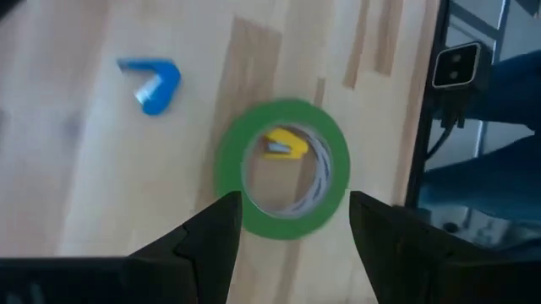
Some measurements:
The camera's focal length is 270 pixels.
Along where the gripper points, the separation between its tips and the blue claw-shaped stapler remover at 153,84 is 4.1 in.
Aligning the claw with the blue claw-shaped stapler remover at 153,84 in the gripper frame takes 3.8 in left and 1.4 in up.
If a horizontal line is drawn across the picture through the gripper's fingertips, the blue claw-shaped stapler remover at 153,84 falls above it.
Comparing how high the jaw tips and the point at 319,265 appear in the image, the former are higher.
